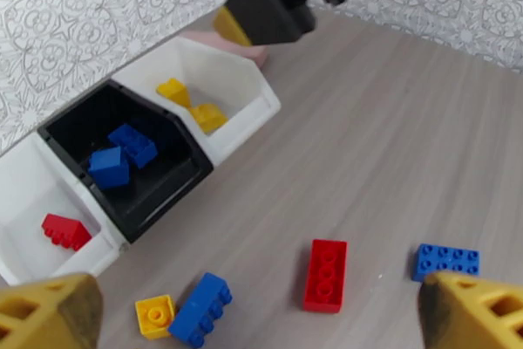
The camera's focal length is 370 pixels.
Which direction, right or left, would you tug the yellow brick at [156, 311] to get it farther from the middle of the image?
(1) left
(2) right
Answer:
1
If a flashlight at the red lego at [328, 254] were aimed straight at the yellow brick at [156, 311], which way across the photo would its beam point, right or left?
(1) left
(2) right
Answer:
1
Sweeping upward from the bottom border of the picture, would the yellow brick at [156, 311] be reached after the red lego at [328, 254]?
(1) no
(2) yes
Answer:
1
